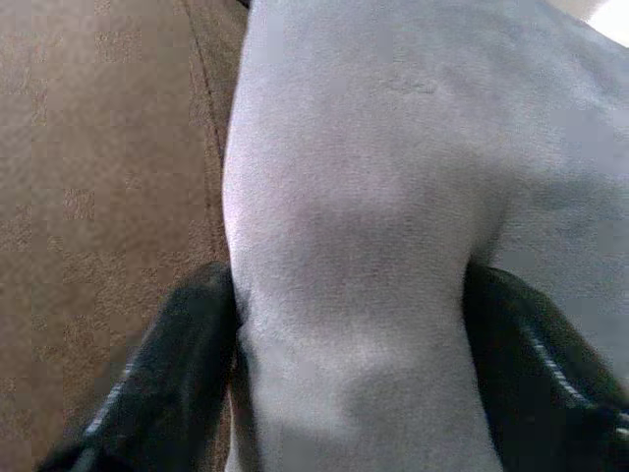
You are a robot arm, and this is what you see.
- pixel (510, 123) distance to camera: 10 cm
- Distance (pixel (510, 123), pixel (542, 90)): 2 cm
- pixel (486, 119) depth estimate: 10 cm
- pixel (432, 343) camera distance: 8 cm
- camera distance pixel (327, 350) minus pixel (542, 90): -3 cm
